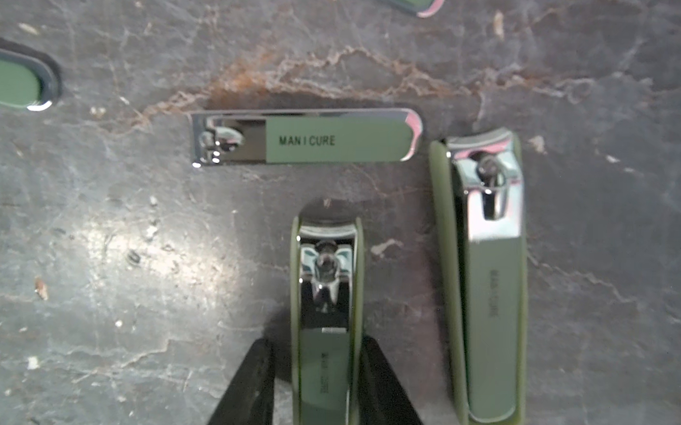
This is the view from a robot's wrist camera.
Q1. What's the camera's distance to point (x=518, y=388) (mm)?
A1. It's about 103 mm away.

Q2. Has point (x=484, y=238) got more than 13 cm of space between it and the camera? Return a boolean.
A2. False

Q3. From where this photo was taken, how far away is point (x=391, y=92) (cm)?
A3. 8 cm.

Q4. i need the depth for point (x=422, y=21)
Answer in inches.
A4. Approximately 3 in.

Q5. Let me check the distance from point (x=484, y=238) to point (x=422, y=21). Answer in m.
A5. About 0.05 m, straight-line.

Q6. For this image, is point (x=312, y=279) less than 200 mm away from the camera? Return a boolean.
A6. True

